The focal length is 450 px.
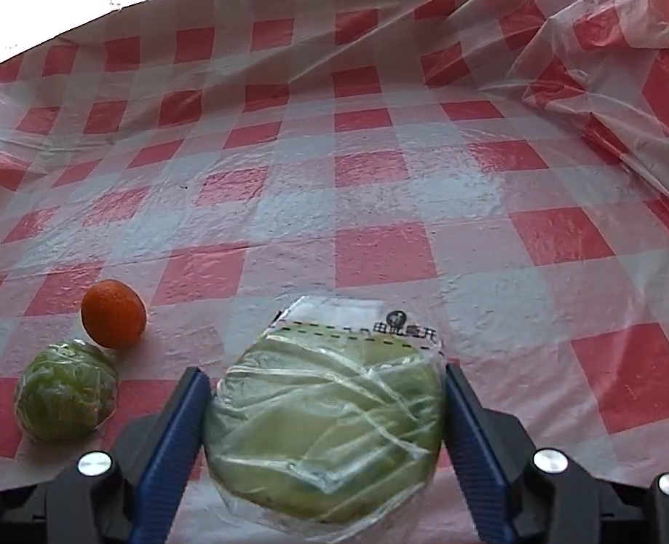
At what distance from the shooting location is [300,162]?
1.224ft

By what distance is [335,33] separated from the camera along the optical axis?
0.521m

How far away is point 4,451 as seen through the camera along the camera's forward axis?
18.0 centimetres

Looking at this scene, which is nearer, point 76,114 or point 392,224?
point 392,224

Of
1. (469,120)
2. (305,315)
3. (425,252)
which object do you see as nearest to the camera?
(305,315)

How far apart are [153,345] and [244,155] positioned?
0.231 meters

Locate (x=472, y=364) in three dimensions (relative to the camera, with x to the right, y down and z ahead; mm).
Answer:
(62, 42, 194)

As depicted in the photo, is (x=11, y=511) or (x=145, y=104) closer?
(x=11, y=511)

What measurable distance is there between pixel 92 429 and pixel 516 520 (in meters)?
0.194

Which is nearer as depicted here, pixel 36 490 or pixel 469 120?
pixel 36 490

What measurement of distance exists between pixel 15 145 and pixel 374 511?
0.621 m

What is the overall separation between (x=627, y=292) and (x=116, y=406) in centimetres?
27.6

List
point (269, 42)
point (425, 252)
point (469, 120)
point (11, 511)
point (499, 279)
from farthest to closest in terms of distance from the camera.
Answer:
point (269, 42), point (469, 120), point (425, 252), point (499, 279), point (11, 511)

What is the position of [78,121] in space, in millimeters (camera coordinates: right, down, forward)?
(-352, -206, 520)

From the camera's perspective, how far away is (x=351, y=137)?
40.1cm

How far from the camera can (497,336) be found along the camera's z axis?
203mm

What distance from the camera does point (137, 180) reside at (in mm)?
403

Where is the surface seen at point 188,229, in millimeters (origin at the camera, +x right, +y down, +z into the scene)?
(-107, -31, 316)

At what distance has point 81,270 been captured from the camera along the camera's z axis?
29.7 centimetres

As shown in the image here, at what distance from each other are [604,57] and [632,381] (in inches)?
11.02

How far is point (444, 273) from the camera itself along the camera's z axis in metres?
0.242

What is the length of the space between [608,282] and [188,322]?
23.5cm

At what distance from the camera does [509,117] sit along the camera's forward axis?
40.0cm
